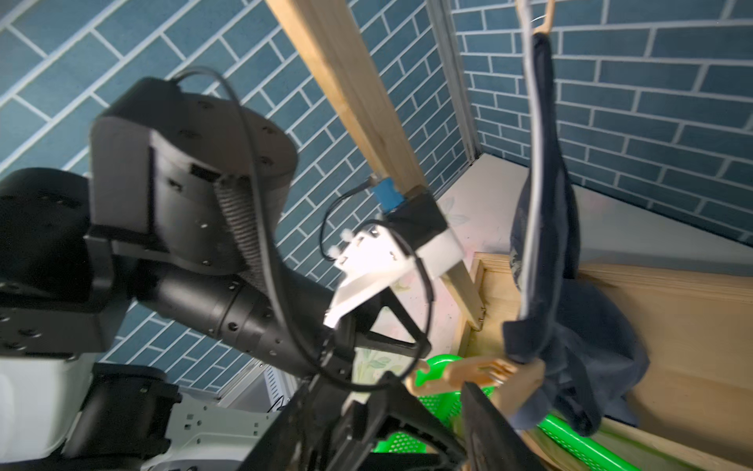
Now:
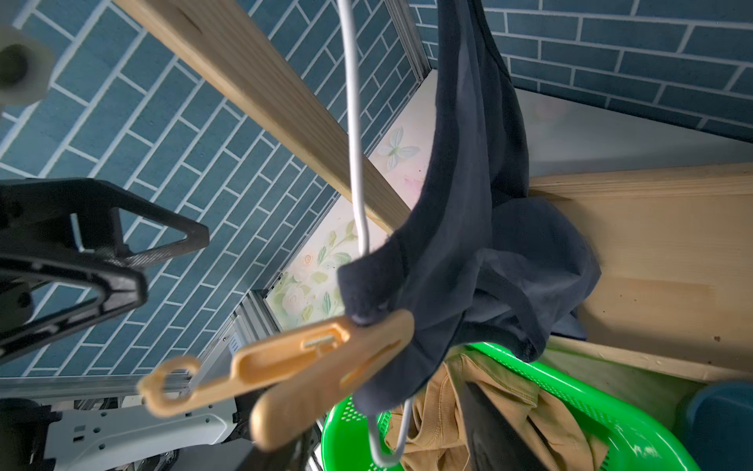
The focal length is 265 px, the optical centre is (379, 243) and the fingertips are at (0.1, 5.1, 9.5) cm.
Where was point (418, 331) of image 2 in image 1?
[544, 376]
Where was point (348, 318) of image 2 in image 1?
[507, 357]
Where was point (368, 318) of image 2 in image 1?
[525, 359]
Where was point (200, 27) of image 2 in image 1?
[385, 144]
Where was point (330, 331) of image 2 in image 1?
[491, 364]
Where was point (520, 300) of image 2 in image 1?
[580, 373]
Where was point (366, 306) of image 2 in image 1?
[526, 351]
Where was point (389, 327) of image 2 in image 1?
[537, 367]
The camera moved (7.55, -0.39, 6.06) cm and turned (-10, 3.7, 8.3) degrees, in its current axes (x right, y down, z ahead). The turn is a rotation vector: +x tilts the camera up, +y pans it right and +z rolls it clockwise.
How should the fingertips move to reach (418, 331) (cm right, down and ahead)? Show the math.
Match in image 1: (544, 376)
Lens distortion: small
Corrected for the turn = (544, 376) rotated by (10, -3.7, -8.3) degrees = (525, 298)
Shift in x = 525 - 418 = 107 px
Pixels from centre = 525 - 379 = 146 px
Depth = (focal length * move right - pixels from centre * move ahead) / shift = (265 * 7.55 - 146 * 6.06) / 107 = (2000.75 - 884.76) / 107 = 1115.99 / 107 = 10.4 cm
Right of the camera ~ 1.5 cm
Down from the camera ~ 3.2 cm
Offset = (right, down, depth) - fingertips = (1.5, 3.2, 10.4) - (0.1, 5.1, 9.5) = (1.4, -1.9, 0.9) cm
Would closing now pinch that exact spot? no
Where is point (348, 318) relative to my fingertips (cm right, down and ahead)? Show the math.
Match in image 1: (507, 357)
Lens distortion: small
Corrected for the turn = (507, 357) rotated by (10, -3.7, -8.3) degrees = (491, 287)
Shift in x = 491 - 348 = 143 px
Pixels from centre = 491 - 379 = 112 px
Depth = (focal length * move right - pixels from centre * move ahead) / shift = (265 * 7.55 - 112 * 6.06) / 143 = (2000.75 - 678.72) / 143 = 1322.03 / 143 = 9.2 cm
Right of the camera ~ -1.1 cm
Down from the camera ~ 2.4 cm
Offset = (right, down, depth) - fingertips = (-1.1, 2.4, 9.2) - (0.1, 5.1, 9.5) = (-1.2, -2.7, -0.3) cm
Would closing now pinch that exact spot? no
